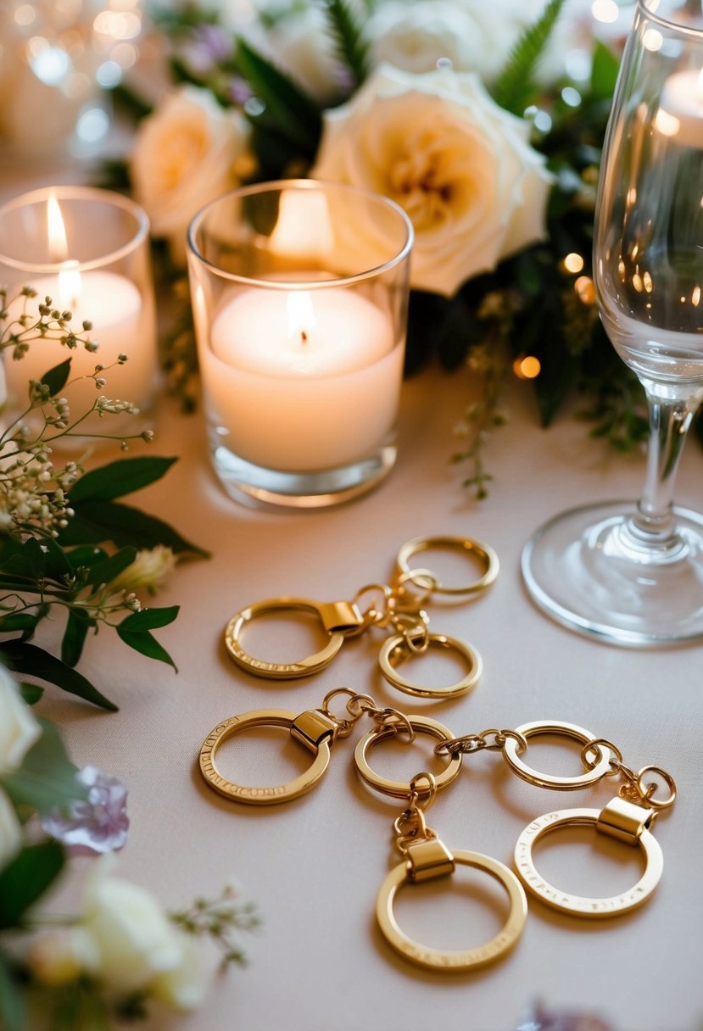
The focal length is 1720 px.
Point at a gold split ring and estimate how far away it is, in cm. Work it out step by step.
Pixel: (462, 955)
Opposite edges: (381, 928), (527, 911)
Span in the image = sqrt((527 - 381)**2 + (928 - 911)**2) = 147 px
Real span ~ 3.5 cm
Depth = focal length * real span / span in the image = 1720 * 3.5 / 147 = 41.0 cm
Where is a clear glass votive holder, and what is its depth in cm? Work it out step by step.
Pixel: (299, 337)
Opposite edges: (299, 180), (302, 507)
Span in the image = sqrt((302 - 299)**2 + (507 - 180)**2) = 327 px
Real span ~ 9.9 cm
Depth = focal length * real span / span in the image = 1720 * 9.9 / 327 = 52.1 cm
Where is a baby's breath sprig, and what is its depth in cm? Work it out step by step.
Pixel: (220, 922)
Opposite edges: (169, 913), (254, 930)
Span in the image = sqrt((254 - 169)**2 + (930 - 913)**2) = 87 px
Real span ~ 2.0 cm
Depth = focal length * real span / span in the image = 1720 * 2.0 / 87 = 39.5 cm
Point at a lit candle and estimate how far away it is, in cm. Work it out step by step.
Pixel: (303, 376)
Opposite edges: (202, 368), (398, 387)
Span in the image = sqrt((398 - 202)**2 + (387 - 368)**2) = 197 px
Real span ~ 5.9 cm
Depth = focal length * real span / span in the image = 1720 * 5.9 / 197 = 51.5 cm
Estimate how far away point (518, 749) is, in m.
0.45
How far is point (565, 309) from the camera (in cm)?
56.2
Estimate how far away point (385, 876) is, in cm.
42.0
